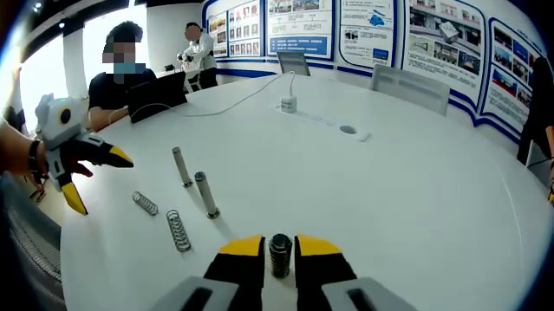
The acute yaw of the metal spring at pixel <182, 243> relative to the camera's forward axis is 37 degrees.
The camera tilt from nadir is 57 degrees.
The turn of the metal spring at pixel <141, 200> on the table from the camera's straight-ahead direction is 68 degrees.
